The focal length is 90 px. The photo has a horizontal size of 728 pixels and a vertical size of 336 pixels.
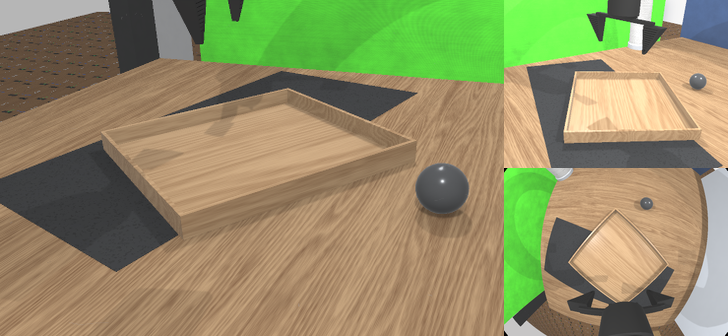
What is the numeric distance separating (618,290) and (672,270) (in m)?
0.23

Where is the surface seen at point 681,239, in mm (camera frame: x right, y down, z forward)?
(260, -50, 270)

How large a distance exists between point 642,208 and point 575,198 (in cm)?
24.3

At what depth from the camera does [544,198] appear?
1.052ft

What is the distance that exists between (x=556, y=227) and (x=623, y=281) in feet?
1.07

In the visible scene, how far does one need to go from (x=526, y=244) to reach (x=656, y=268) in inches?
25.49

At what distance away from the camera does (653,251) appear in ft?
0.90

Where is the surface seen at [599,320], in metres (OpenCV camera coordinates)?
(-0.082, 0.347, 0.330)

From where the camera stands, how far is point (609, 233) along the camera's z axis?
0.873 ft

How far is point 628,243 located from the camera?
27.1 centimetres

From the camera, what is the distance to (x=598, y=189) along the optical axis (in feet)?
0.80

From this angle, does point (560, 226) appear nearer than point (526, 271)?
Yes

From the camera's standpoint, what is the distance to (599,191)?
247 mm

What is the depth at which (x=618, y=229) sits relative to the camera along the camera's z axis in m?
0.26

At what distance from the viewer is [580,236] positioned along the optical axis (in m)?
0.27

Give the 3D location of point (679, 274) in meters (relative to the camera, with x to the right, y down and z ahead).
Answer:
(0.272, 0.098, 0.291)

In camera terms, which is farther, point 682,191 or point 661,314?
point 661,314

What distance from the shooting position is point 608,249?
0.27 metres

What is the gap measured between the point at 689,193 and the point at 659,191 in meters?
0.19

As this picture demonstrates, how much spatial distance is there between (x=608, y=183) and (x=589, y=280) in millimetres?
357

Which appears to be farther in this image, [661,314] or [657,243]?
[661,314]
